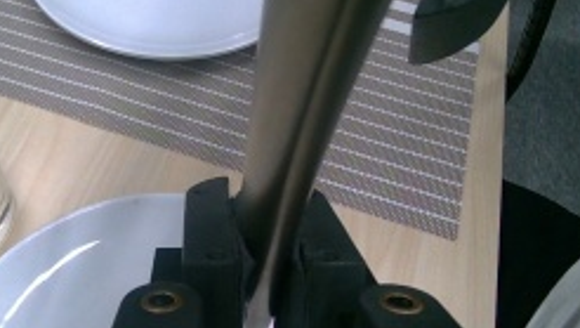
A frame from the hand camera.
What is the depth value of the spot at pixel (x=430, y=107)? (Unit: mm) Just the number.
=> 346
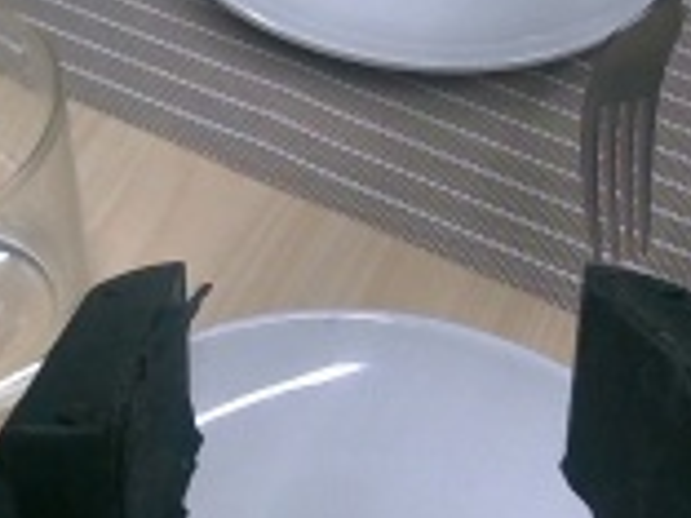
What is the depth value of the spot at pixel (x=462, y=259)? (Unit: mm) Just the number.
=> 292
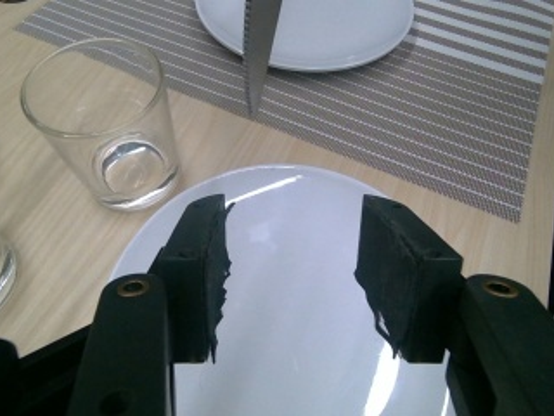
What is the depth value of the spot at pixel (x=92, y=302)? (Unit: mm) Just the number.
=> 222
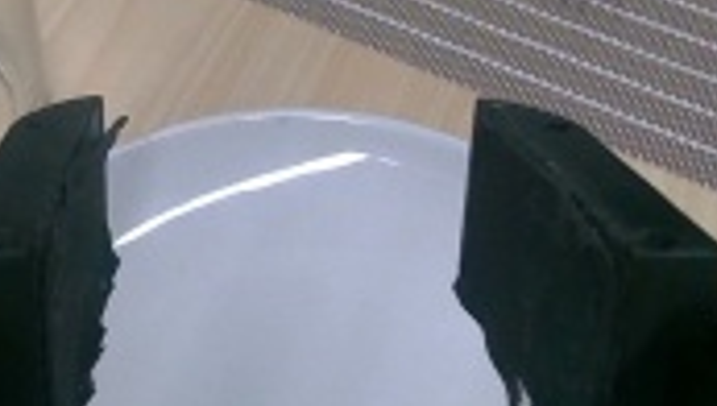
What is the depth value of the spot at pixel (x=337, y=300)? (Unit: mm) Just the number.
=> 236
